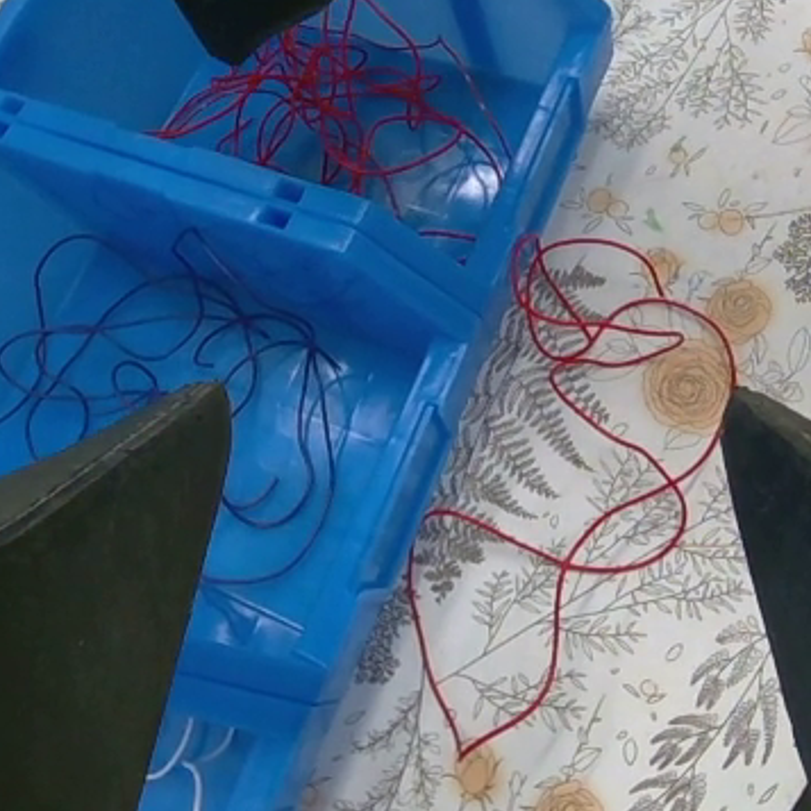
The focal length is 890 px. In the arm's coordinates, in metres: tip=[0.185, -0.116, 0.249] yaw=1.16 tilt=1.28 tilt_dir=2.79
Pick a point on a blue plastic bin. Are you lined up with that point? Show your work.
Blue plastic bin: pixel (89, 55)
Where the gripper would land if lowered vertically: (581, 568)
Error right in the image ≈ -0.219 m
Error up in the image ≈ 0.227 m
Image right, in the arm's axes = (cos(yaw), sin(yaw)) = (cos(1.16), sin(1.16)) = (0.399, 0.917)
Image up, in the arm's axes = (-sin(yaw), cos(yaw)) = (-0.917, 0.399)
Move = error right · image right + error up · image up = -0.219 · (0.399, 0.917) + 0.227 · (-0.917, 0.399) = (-0.296, -0.110) m
Goal = tip + move = (0.185, -0.116) + (-0.296, -0.110) = (-0.111, -0.226) m
Length of the move = √((-0.296)² + (-0.110)²) = 0.316 m
Lined up (within 0.02 m)? 0.316 ≥ 0.02, so no
